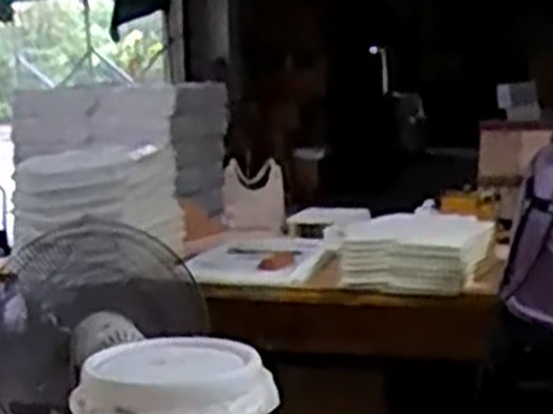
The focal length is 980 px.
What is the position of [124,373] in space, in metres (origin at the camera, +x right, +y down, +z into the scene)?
(-0.209, 0.229, 1.336)

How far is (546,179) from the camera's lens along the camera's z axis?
90.19 inches

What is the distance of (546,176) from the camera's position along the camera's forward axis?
2291 mm

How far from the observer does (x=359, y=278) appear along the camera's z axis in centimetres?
297.0

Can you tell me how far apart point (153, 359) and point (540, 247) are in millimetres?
1239

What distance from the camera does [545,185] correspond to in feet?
7.541

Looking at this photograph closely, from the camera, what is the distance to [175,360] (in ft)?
4.709

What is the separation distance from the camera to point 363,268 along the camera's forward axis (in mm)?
2937

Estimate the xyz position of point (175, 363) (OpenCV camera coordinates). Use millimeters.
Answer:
(-147, 227, 1414)

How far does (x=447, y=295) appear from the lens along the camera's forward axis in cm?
293.7

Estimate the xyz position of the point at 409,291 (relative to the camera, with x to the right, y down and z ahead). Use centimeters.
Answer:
(40.0, 25.5, 295.3)

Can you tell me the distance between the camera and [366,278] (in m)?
2.918

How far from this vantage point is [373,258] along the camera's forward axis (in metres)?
2.943
